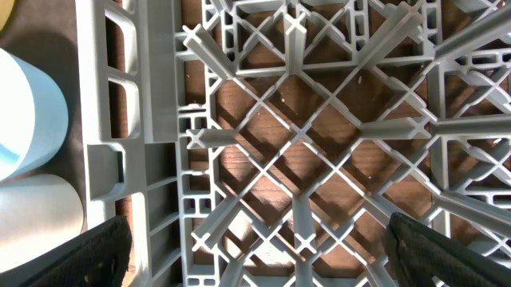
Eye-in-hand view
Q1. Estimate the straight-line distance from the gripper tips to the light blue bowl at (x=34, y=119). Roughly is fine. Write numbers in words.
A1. two hundred four millimetres

